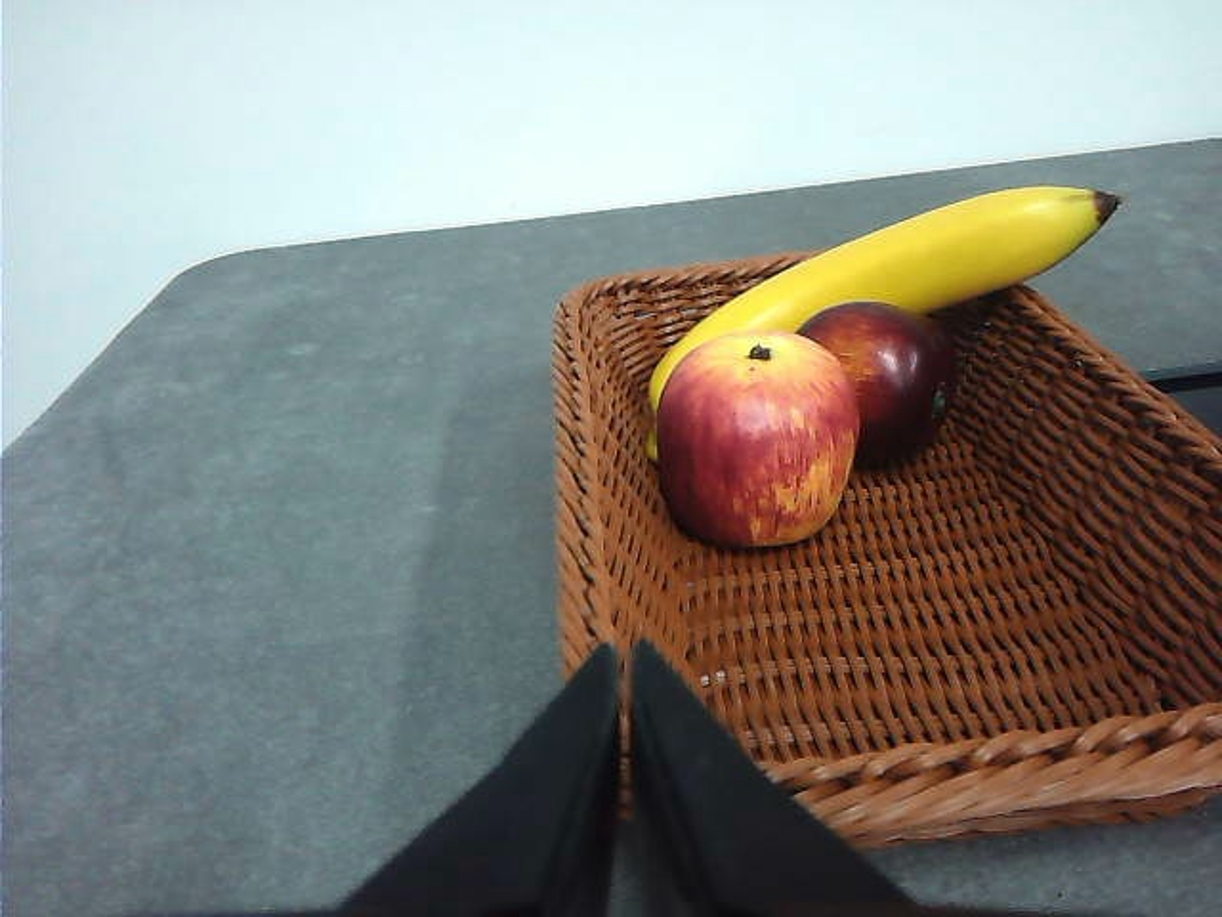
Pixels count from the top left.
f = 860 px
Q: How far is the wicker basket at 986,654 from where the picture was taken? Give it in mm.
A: The depth is 263 millimetres.
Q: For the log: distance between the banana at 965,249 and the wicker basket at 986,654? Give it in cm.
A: Looks like 16.1 centimetres.
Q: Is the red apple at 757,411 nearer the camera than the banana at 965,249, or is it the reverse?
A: The nearer one is the red apple.
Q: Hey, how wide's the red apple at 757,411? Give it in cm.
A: 6.6 centimetres or so.
